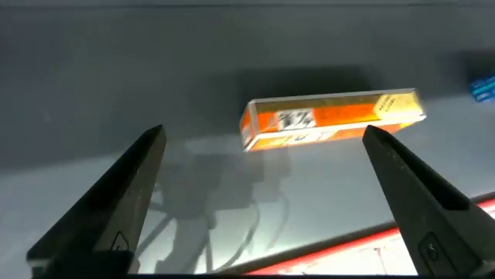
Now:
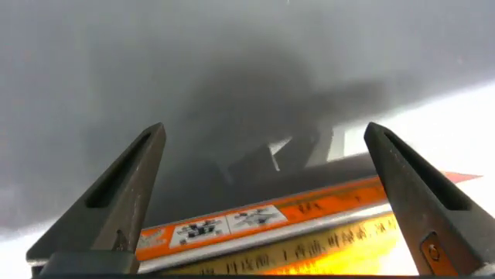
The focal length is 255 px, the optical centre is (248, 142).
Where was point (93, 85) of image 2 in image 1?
[234, 93]
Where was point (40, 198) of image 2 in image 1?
[208, 140]
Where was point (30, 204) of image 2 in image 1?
[203, 142]
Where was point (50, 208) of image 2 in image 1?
[212, 146]
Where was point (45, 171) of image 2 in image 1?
[211, 128]
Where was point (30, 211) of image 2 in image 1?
[203, 146]
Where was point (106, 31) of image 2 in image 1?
[240, 71]
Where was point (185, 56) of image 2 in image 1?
[275, 85]
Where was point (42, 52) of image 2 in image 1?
[212, 77]
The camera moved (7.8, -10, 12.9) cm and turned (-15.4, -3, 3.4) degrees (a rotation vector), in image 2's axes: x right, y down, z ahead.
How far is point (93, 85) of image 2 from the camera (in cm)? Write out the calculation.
Same point in image 1: (234, 93)
Lens distortion: small
With the camera's turn undone = (234, 93) rotated by (15.4, 3, -3.4) degrees = (241, 17)
Shift in x = 241 - 93 = 148 px
Pixels from centre = 241 - 248 = -7 px
Depth = (focal length * move right - pixels from centre * move ahead) / shift = (255 * 7.8 - (-7) * 12.9) / 148 = (1989 - (-90.3)) / 148 = 2079.3 / 148 = 14.0 cm
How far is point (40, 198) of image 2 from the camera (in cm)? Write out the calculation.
Same point in image 1: (208, 140)
Lens distortion: small
With the camera's turn undone = (208, 140) rotated by (15.4, 3, -3.4) degrees = (218, 72)
Shift in x = 218 - 40 = 178 px
Pixels from centre = 218 - 248 = -30 px
Depth = (focal length * move right - pixels from centre * move ahead) / shift = (255 * 7.8 - (-30) * 12.9) / 178 = (1989 - (-387)) / 178 = 2376 / 178 = 13.3 cm
